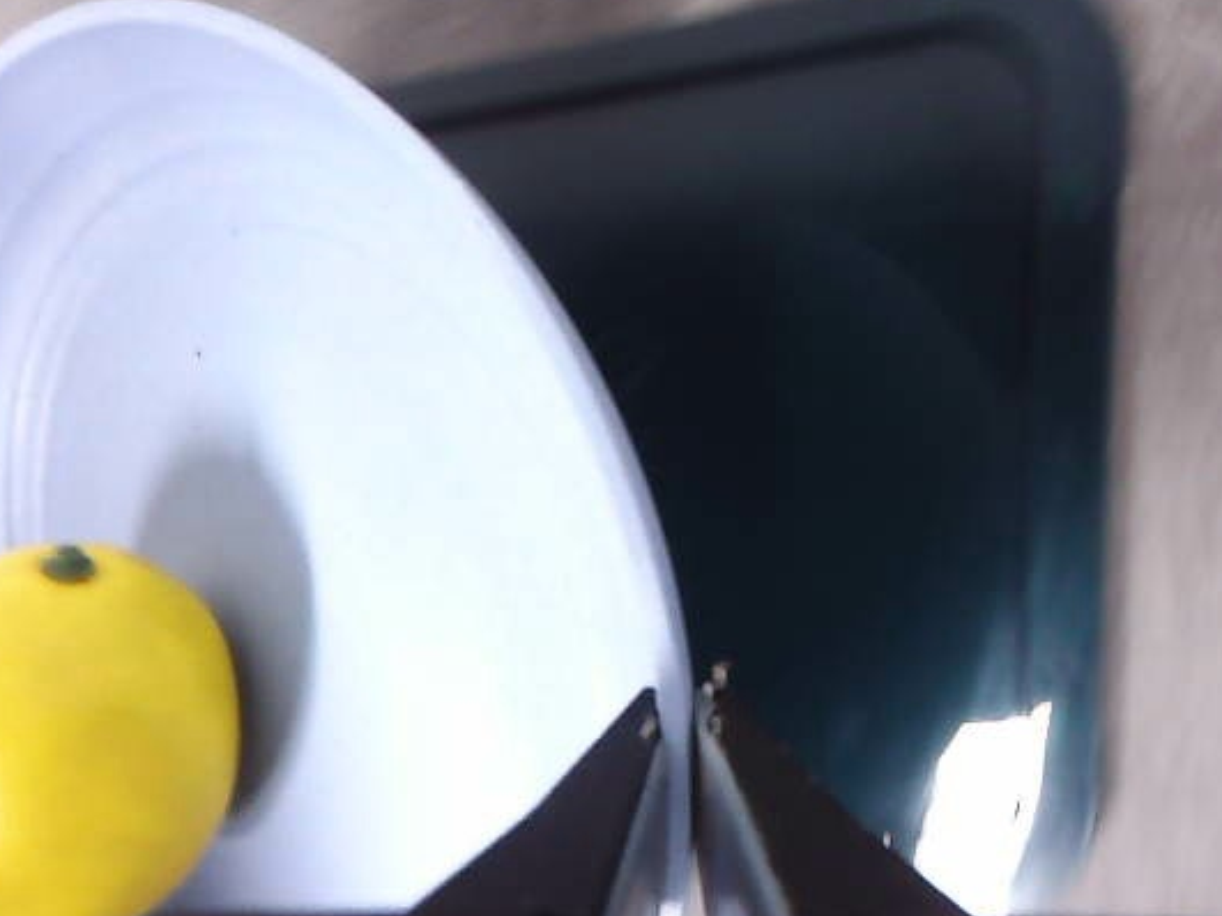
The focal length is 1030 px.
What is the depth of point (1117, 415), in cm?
17.8
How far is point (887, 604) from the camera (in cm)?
19.6
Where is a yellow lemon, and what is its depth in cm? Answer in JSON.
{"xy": [83, 680], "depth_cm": 17.8}
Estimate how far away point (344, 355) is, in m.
0.169
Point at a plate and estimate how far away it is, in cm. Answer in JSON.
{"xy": [247, 346], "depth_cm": 18.1}
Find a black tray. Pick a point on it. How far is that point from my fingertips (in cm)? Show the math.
Where the fingertips would meet: pixel (691, 763), depth: about 12.3 cm
Black tray: pixel (815, 224), depth: about 19.4 cm
Ahead = object depth - fingertip depth = 19.4 - 12.3 = 7.1 cm
Right of the fingertips: about 2.4 cm
Down from the fingertips: about -8.4 cm
Total distance = sqrt(ahead^2 + right^2 + down^2) = sqrt(7.1^2 + 2.4^2 + (-8.4)^2) = 11.3 cm
